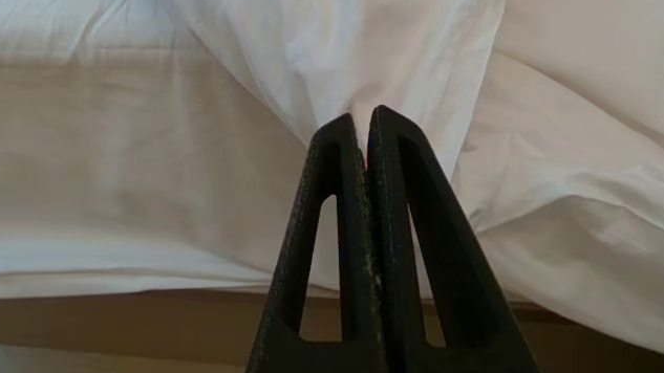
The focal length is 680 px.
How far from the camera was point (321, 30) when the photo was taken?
292mm

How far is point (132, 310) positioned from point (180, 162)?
0.33 m

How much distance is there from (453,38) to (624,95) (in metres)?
0.12

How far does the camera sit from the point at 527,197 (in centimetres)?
31.4

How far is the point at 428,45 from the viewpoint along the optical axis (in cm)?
29.4

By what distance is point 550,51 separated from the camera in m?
0.38

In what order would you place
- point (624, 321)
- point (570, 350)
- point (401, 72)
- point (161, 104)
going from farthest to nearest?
point (570, 350)
point (161, 104)
point (624, 321)
point (401, 72)

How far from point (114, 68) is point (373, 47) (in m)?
0.22

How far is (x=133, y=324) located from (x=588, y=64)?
594 millimetres

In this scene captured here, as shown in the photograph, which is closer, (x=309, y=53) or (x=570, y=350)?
(x=309, y=53)

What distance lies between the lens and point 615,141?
0.34 metres

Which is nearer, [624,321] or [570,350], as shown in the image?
[624,321]

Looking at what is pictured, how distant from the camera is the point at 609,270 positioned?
1.128ft

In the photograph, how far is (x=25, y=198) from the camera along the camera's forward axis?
1.800ft

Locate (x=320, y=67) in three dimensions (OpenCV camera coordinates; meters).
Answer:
(-0.006, -0.050, 0.286)

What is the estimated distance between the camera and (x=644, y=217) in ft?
1.05

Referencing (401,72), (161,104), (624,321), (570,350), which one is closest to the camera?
(401,72)

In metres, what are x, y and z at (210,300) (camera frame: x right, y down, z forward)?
(-0.128, 0.118, 0.710)

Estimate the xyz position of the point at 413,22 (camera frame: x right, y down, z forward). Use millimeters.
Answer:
(34, -71, 297)

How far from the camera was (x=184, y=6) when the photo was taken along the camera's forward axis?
13.95 inches

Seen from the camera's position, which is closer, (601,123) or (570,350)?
(601,123)

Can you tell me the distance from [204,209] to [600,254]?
0.937 feet
